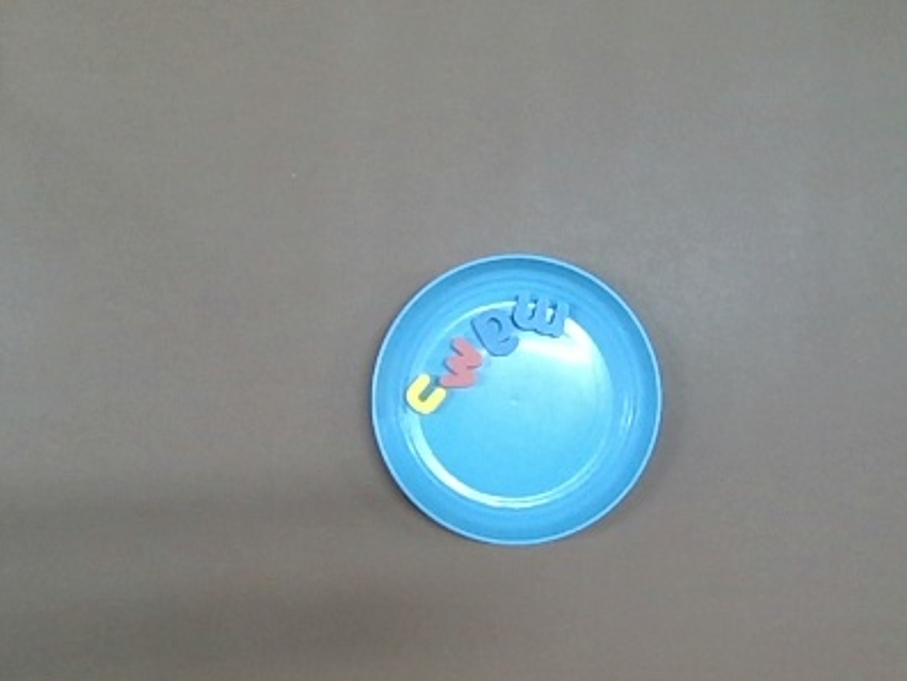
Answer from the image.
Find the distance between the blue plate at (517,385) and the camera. 61.9 centimetres
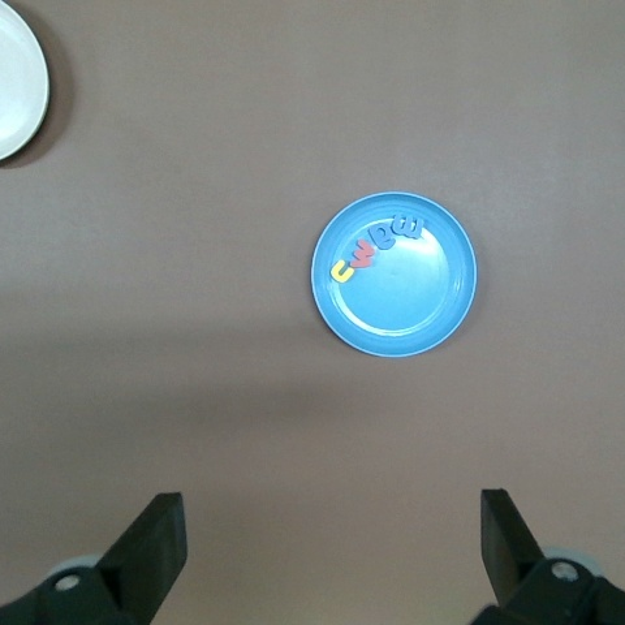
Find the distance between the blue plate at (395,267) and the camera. 61.9 centimetres
